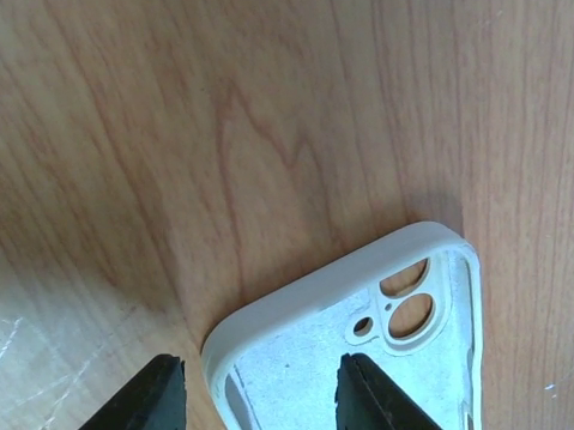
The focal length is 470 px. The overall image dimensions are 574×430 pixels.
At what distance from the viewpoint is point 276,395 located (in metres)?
0.130

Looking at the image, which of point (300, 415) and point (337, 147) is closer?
point (337, 147)

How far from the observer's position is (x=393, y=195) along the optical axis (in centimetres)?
11.9

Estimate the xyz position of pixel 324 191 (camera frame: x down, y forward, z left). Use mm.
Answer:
(-6, 109, -8)

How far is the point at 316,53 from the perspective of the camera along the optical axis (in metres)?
0.093

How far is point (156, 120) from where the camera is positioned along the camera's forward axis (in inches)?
3.34

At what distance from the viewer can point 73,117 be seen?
0.078 metres

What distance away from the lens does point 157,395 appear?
0.242 feet

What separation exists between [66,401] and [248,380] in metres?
0.044

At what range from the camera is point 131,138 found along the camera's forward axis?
84 mm

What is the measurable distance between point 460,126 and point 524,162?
0.097ft

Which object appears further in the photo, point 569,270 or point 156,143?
point 569,270

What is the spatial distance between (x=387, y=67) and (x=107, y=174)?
0.062 m

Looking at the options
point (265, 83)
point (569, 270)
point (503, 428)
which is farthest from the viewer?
point (503, 428)

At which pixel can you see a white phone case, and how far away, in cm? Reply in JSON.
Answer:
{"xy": [297, 389], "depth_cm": 13.3}

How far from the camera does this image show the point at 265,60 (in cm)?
8.9

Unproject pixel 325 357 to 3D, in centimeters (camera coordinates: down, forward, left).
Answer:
(3.9, 13.1, -1.0)

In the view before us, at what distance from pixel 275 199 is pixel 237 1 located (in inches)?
1.62
